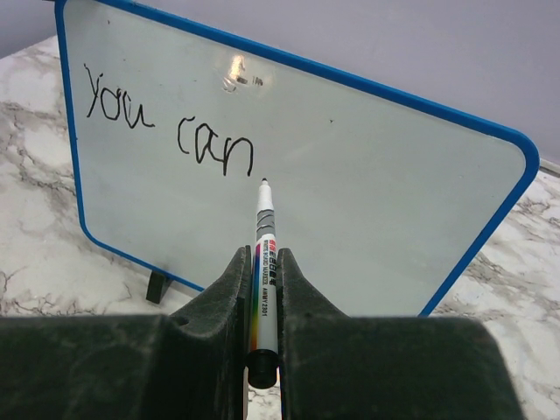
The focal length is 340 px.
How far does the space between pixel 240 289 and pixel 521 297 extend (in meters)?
0.39

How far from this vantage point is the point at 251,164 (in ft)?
0.75

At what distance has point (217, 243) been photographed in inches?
10.87

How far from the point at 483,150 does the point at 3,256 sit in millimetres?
401

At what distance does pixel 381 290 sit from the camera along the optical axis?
0.828 ft

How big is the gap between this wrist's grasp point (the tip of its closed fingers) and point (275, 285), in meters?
0.03

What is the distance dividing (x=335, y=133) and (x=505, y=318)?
0.968ft

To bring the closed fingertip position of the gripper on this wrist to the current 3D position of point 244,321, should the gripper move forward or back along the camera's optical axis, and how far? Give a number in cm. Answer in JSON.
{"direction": "back", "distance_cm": 5.9}

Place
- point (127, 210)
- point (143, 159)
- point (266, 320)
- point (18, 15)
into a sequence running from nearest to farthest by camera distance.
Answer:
point (266, 320), point (143, 159), point (127, 210), point (18, 15)

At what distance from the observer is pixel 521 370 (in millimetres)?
321

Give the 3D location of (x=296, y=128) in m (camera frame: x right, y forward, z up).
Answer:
(0.008, 0.208, 0.051)

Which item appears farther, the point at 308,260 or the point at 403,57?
the point at 403,57

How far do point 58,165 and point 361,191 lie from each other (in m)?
0.36

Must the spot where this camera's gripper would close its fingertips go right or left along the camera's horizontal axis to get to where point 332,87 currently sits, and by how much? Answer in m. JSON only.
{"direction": "right", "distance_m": 0.033}

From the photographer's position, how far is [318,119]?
202 mm

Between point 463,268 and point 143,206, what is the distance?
0.789 feet

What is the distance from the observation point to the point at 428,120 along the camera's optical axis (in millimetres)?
186

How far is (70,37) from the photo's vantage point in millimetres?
219

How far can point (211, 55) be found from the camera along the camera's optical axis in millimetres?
199

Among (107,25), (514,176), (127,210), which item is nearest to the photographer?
(514,176)

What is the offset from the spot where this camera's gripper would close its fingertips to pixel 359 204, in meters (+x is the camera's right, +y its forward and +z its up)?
(0.056, 0.074, 0.025)

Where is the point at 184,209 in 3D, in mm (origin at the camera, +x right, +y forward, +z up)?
(-77, 267, 2)

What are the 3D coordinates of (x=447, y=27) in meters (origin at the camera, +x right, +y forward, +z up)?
(0.236, 0.486, 0.265)

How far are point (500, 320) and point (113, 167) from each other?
395 mm

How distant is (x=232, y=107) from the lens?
0.695ft

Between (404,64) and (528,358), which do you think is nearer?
(528,358)

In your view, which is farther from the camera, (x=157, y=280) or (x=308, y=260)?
(x=157, y=280)
